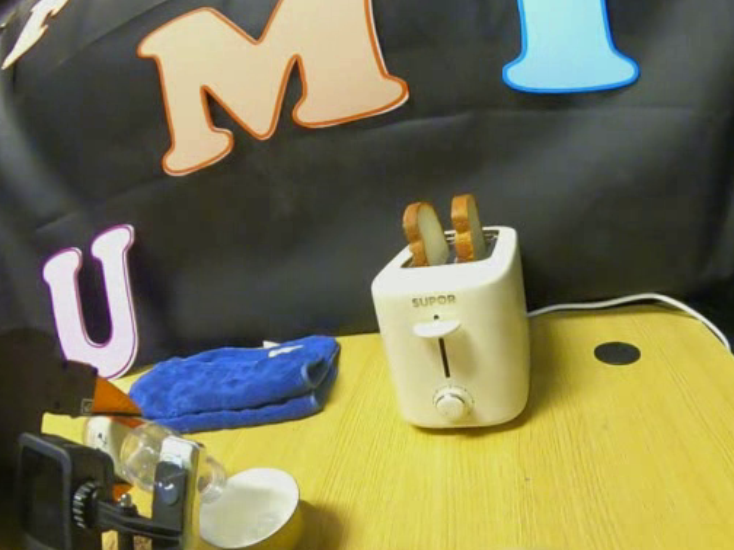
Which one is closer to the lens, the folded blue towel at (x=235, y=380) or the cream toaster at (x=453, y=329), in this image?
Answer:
The cream toaster is closer.
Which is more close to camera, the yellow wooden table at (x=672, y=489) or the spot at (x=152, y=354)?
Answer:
The yellow wooden table at (x=672, y=489) sits closer.
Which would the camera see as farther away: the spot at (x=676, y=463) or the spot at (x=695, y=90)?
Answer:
The spot at (x=695, y=90).
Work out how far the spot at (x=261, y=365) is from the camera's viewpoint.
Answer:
Roughly 0.609 metres.
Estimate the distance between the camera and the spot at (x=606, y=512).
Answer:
It's 0.251 metres away.
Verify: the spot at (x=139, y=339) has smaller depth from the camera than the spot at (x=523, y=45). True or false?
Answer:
False.
